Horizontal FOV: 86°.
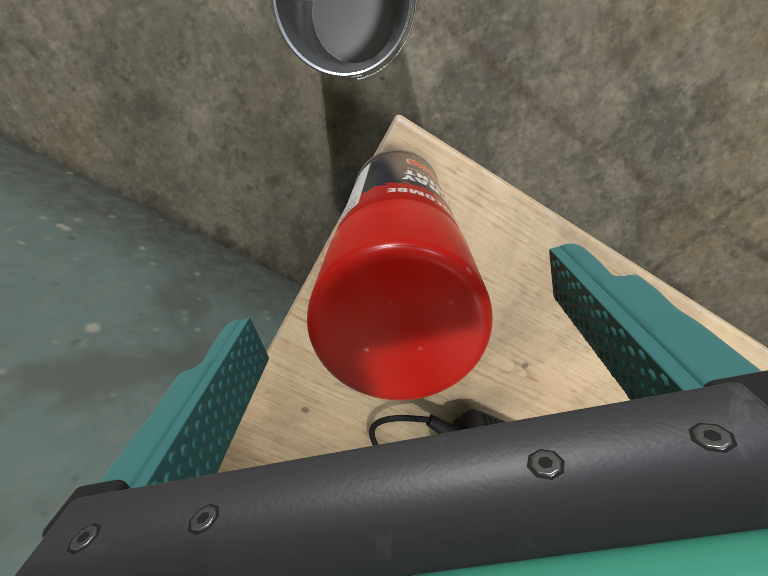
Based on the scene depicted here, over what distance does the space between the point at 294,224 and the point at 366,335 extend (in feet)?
3.87

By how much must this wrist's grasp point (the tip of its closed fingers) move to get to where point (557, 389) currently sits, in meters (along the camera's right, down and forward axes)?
(0.163, 0.091, 0.244)

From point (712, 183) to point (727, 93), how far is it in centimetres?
23.9

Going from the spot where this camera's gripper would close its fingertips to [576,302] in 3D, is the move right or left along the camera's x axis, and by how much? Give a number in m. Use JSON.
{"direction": "right", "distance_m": 0.053}

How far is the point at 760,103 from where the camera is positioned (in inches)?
42.81

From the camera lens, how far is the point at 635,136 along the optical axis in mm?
1131

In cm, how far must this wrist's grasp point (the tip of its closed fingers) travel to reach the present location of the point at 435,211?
4.3

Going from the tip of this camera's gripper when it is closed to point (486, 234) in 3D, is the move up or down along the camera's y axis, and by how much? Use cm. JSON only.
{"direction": "up", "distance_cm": 5.0}

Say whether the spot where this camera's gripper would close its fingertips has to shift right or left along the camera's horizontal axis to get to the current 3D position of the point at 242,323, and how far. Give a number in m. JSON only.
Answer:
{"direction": "left", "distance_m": 0.058}

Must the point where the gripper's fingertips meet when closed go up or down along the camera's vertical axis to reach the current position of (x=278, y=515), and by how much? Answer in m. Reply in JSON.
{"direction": "down", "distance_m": 0.025}

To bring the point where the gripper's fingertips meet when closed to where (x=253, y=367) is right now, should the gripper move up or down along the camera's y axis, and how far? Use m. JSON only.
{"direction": "down", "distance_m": 0.022}

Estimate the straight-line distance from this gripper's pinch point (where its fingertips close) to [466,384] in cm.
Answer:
26.9

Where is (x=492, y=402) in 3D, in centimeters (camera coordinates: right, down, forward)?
(10.8, 11.4, 40.5)

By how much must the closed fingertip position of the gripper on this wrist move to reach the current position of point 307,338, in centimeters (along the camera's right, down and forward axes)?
(-7.6, 3.9, 22.4)

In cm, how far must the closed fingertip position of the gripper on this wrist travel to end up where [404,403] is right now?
27.8

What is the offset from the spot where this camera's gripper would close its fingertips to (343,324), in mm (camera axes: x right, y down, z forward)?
(-19, 5, -16)

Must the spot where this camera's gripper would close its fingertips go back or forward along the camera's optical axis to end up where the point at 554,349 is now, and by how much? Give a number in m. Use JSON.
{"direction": "forward", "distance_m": 0.223}

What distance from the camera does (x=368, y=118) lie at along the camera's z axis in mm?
1126

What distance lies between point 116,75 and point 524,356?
4.184 ft

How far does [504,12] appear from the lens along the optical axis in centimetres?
101.1
